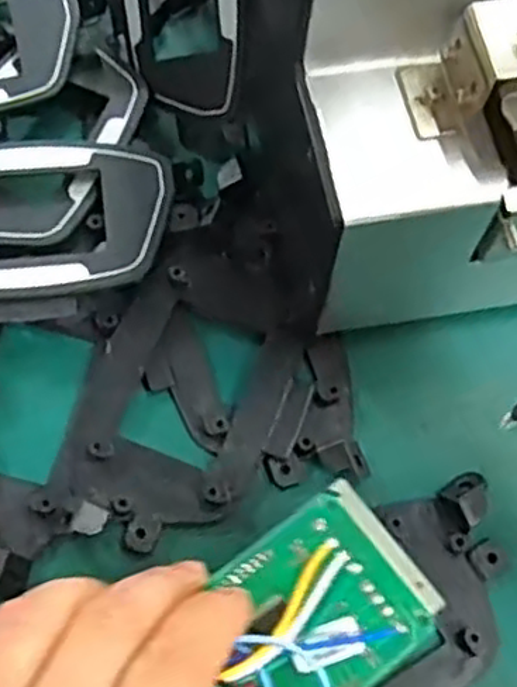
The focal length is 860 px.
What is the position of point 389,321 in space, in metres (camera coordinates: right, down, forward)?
(0.046, -0.008, 0.308)

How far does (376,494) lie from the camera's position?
289 mm

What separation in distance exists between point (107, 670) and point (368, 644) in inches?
3.18

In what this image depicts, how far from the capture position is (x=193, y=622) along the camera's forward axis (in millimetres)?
219

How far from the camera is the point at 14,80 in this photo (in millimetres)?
326

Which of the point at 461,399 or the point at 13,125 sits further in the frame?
the point at 13,125

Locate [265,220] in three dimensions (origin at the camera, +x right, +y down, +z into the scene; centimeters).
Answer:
(0.2, -4.5, 31.9)

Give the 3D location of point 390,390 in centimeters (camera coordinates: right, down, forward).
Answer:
(4.6, 1.7, 30.4)

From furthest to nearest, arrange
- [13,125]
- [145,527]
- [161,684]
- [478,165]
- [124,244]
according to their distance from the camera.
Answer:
1. [13,125]
2. [124,244]
3. [145,527]
4. [478,165]
5. [161,684]

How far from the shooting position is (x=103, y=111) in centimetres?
33.2

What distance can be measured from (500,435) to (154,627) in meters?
0.141

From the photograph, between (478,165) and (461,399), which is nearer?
(478,165)

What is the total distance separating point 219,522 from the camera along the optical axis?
28.0 centimetres

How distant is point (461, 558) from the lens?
280 millimetres

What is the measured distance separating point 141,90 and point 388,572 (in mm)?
204

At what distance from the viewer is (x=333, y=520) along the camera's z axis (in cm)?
25.7

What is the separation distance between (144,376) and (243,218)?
69 mm

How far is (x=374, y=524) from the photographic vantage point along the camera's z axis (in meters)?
0.258

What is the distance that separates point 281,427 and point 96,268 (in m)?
0.084

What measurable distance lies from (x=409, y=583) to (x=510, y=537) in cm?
5.1

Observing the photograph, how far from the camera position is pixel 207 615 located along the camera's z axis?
224 millimetres

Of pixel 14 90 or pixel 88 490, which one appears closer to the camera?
pixel 88 490

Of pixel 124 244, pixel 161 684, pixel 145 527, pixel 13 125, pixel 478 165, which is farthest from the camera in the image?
pixel 13 125
